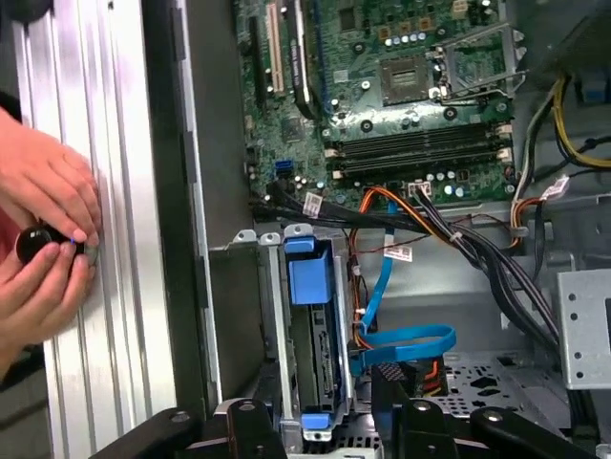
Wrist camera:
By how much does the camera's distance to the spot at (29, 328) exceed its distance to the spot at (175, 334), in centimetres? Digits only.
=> 17.3
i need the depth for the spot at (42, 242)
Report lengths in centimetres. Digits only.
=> 39.8
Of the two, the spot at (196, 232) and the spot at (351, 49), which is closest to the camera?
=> spot at (196, 232)
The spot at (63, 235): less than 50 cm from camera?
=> yes
